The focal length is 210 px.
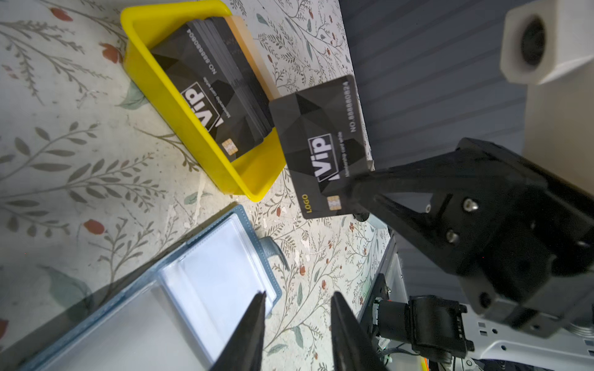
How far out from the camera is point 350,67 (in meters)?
0.573

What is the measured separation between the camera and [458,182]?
0.102 m

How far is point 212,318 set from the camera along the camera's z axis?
0.157m

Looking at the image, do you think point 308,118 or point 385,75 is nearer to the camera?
point 308,118

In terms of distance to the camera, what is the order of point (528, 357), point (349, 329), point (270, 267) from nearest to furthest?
1. point (349, 329)
2. point (270, 267)
3. point (528, 357)

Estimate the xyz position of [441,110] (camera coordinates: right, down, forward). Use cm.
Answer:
(37.5, -18.2, 53.8)

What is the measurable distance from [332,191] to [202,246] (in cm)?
10.4

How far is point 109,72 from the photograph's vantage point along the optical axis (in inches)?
5.24

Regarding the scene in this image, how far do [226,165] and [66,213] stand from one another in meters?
0.086

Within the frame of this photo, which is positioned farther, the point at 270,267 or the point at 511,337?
the point at 511,337

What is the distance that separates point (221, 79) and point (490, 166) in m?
0.166

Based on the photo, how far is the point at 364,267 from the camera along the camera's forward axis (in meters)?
0.434

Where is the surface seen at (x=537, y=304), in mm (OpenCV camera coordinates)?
(102, 47, 88)

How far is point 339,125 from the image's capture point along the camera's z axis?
117 mm

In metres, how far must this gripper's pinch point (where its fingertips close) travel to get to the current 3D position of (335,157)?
0.076

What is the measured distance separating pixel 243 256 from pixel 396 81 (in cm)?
60.8

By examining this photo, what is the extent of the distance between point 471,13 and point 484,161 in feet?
1.941

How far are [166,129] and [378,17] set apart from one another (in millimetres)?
657

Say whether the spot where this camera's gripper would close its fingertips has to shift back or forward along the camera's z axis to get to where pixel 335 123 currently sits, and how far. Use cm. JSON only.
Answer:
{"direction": "forward", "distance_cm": 2.1}

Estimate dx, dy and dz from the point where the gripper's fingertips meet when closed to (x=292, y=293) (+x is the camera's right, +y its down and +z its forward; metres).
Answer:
(-0.005, 0.068, 0.147)

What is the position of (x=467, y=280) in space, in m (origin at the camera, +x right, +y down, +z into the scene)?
(0.092, 0.048, 0.112)

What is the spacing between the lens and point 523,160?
4.30 inches

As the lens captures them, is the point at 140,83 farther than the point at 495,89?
No

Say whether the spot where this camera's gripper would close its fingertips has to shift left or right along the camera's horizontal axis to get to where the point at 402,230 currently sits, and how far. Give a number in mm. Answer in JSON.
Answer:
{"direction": "right", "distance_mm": 64}

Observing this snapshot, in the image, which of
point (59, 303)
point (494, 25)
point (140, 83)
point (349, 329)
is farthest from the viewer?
point (494, 25)

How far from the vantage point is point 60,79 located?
0.378 ft

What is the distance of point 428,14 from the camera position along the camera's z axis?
1.678 feet
